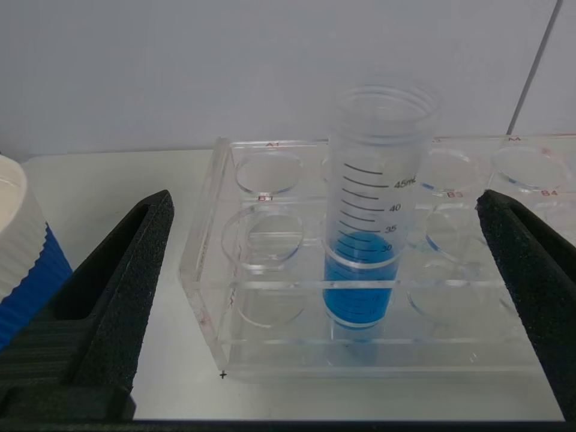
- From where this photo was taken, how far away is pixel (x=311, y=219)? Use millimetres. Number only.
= 217
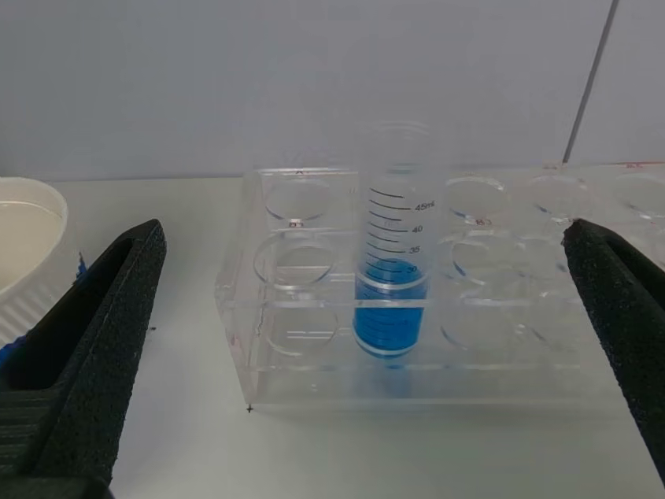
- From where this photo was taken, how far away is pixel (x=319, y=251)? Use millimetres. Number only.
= 266
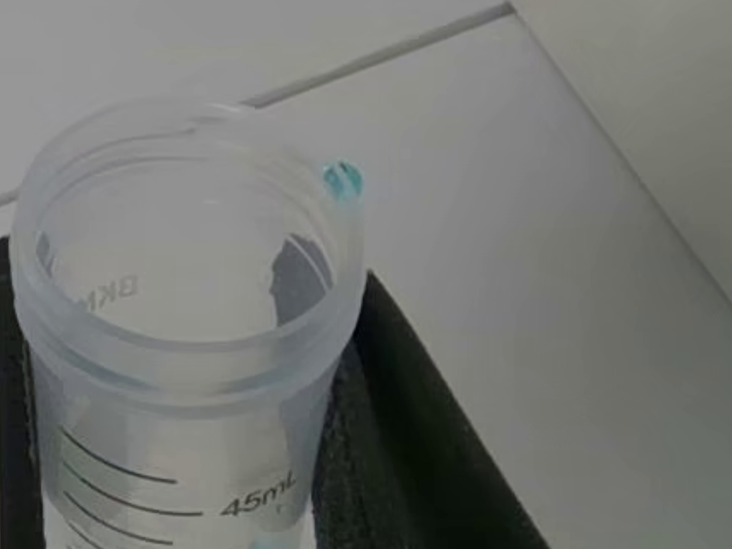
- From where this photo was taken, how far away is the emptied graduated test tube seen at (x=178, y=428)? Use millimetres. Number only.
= 101
